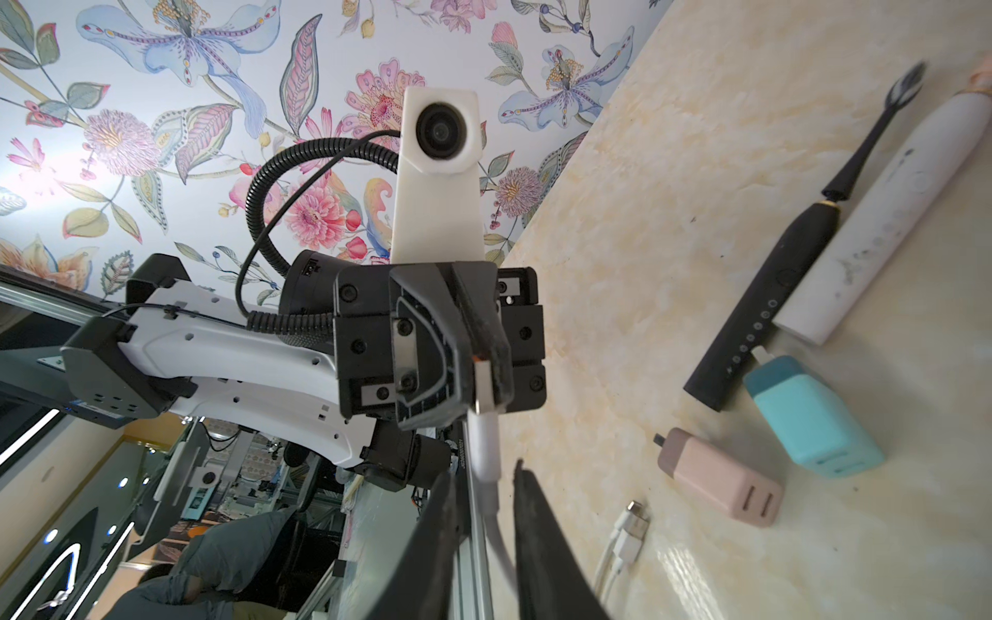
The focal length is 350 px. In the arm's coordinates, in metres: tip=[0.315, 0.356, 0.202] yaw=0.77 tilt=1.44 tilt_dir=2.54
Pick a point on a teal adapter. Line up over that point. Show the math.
Teal adapter: at (828, 444)
Spot straight below the gripper: (816, 600)
Offset right in the picture ≈ 0.048 m
Offset up in the picture ≈ 0.038 m
Picture right, in the arm's axes = (cos(yaw), sin(yaw)) = (cos(0.77), sin(0.77)) = (0.718, 0.696)
Picture up, in the arm's axes = (-sin(yaw), cos(yaw)) = (-0.696, 0.718)
Move = offset right × picture right + offset up × picture up = 0.048 × (0.718, 0.696) + 0.038 × (-0.696, 0.718) = (0.008, 0.061) m
Target = tip + move = (0.315, 0.356) + (0.008, 0.061) = (0.323, 0.417) m
Distance to move = √(0.008² + 0.061²) = 0.062 m
Lined up already (within 0.02 m)? 0.062 ≥ 0.02, so no
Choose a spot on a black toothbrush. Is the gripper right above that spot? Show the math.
Black toothbrush: at (804, 239)
Spot straight below the gripper: (816, 600)
Offset right in the picture ≈ 0.099 m, after correcting for the viewing angle (in raw pixels, the point is left of the landing spot)
Offset up in the picture ≈ 0.141 m
Picture right, in the arm's axes = (cos(yaw), sin(yaw)) = (cos(0.77), sin(0.77)) = (0.718, 0.696)
Picture up, in the arm's axes = (-sin(yaw), cos(yaw)) = (-0.696, 0.718)
Move = offset right × picture right + offset up × picture up = 0.099 × (0.718, 0.696) + 0.141 × (-0.696, 0.718) = (-0.027, 0.170) m
Target = tip + move = (0.315, 0.356) + (-0.027, 0.170) = (0.288, 0.526) m
Distance to move = √((-0.027)² + 0.170²) = 0.172 m
Lined up (within 0.02 m)? 0.172 ≥ 0.02, so no
